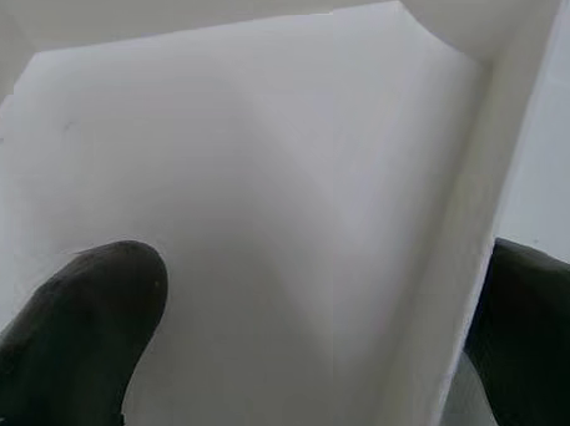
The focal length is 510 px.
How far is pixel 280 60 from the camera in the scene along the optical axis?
150mm

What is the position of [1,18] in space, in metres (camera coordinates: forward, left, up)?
(0.148, 0.085, 0.058)

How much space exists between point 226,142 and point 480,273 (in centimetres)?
7.6

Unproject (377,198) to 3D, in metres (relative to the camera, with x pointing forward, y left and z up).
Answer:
(0.121, -0.022, 0.003)

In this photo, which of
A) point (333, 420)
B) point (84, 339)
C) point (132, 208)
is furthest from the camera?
point (132, 208)

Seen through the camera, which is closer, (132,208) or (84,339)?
(84,339)

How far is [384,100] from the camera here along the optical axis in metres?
0.14

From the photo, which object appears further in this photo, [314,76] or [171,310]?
[314,76]

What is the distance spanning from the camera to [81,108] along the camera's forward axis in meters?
0.15

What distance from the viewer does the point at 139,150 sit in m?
0.14

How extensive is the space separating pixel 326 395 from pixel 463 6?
0.356 feet

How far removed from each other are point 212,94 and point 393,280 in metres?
0.08

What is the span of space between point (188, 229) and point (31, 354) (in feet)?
0.20

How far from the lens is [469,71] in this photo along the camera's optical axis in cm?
14.2

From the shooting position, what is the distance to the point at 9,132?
0.471 ft

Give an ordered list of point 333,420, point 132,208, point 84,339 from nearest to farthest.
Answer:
point 84,339 → point 333,420 → point 132,208

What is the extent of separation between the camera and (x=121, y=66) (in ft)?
0.51

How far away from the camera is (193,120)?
0.14 m

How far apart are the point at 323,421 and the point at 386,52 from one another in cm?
10.3

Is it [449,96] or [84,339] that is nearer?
[84,339]

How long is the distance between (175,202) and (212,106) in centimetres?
3.3

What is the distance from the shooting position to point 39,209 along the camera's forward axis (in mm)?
127

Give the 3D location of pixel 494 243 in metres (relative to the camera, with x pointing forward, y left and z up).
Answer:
(0.084, -0.034, -0.005)
